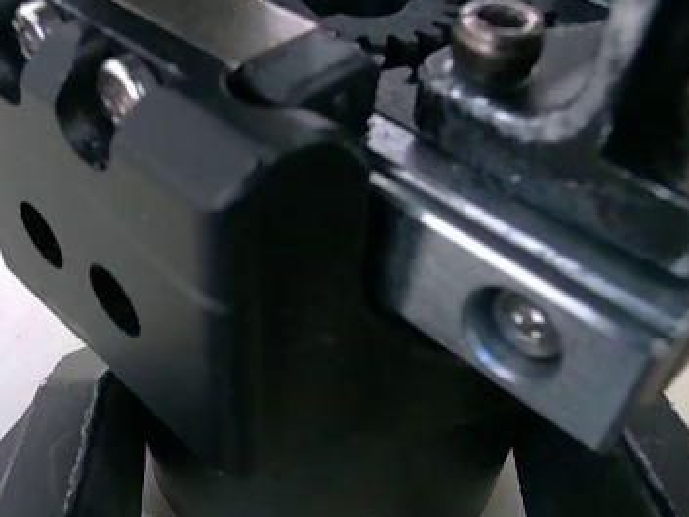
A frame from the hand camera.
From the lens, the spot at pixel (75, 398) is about 7.0 cm away.
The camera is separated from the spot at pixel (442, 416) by 6.9 cm.
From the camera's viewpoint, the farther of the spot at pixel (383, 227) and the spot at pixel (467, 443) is the spot at pixel (467, 443).
